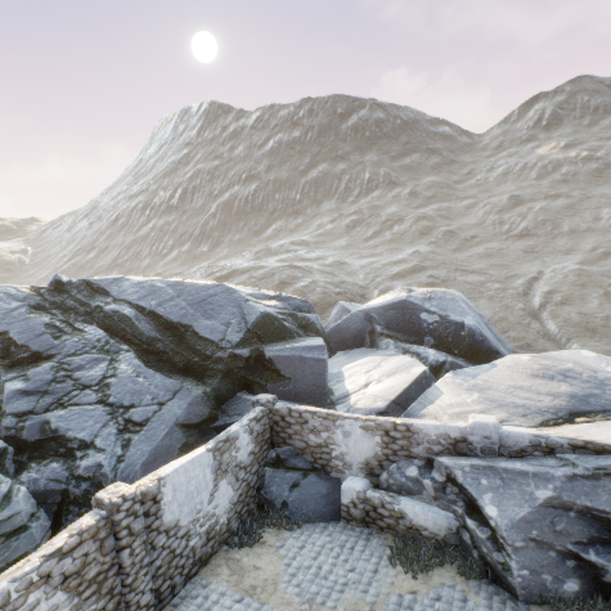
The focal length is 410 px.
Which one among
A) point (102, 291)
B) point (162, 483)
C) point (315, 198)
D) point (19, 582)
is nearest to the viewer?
point (19, 582)

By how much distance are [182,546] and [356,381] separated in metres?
9.17

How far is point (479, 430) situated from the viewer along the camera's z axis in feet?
35.2

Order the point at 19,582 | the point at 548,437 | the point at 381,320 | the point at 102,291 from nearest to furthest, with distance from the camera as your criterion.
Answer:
1. the point at 19,582
2. the point at 548,437
3. the point at 102,291
4. the point at 381,320

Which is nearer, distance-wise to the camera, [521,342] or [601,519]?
[601,519]

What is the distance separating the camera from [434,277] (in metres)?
42.7

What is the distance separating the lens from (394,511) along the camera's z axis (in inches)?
433

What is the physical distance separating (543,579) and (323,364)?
8.70m

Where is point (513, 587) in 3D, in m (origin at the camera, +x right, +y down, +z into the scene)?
(4.58, 6.24, 8.90)

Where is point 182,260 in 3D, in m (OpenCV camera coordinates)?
(-22.87, -7.99, 75.08)

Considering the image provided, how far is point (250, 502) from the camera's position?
11842 millimetres

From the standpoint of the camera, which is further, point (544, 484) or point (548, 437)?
point (548, 437)

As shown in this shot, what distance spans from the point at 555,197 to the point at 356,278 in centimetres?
3548

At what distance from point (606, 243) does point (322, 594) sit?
168 feet

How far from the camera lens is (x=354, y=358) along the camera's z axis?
19713mm

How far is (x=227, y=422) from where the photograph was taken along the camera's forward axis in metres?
13.9

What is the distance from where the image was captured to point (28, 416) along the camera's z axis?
38.7ft

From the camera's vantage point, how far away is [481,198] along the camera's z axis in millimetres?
68984

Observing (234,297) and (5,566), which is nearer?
(5,566)

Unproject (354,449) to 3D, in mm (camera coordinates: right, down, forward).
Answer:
(1431, 4344, 12089)

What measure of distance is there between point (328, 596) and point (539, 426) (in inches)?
327

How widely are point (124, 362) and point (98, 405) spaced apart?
2059mm

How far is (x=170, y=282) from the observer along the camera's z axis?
17755mm
